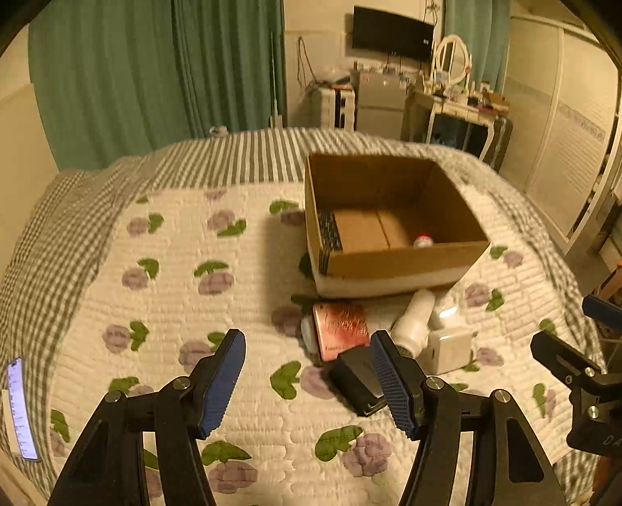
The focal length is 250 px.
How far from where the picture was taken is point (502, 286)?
1.006 ft

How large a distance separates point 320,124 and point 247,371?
1935 millimetres

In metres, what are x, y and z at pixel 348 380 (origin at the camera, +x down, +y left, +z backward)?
(0.120, -0.036, -0.213)

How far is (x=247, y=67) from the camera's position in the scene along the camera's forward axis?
63.32 inches

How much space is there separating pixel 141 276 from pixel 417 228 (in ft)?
1.467

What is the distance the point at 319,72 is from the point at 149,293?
2203 millimetres

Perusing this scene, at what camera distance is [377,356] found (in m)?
0.100

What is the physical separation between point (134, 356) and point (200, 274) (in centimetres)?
14.6

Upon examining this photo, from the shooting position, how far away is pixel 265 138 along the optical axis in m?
0.578

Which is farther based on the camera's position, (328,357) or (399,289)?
(399,289)

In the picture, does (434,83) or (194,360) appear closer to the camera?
(194,360)

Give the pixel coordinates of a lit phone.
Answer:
[20,411]

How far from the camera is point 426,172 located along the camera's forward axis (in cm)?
36.9

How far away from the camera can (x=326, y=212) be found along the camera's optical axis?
403mm

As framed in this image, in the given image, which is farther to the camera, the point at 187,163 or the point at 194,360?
the point at 187,163

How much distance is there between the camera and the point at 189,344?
24.9cm

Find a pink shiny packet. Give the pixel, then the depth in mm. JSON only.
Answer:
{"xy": [340, 330], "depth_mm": 266}

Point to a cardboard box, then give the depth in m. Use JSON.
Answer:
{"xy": [397, 273], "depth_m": 0.259}

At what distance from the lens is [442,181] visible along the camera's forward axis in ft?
1.117

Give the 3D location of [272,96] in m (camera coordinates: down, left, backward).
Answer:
(-1.384, 0.331, -1.864)

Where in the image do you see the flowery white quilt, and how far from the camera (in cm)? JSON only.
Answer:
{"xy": [235, 310], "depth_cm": 28.6}
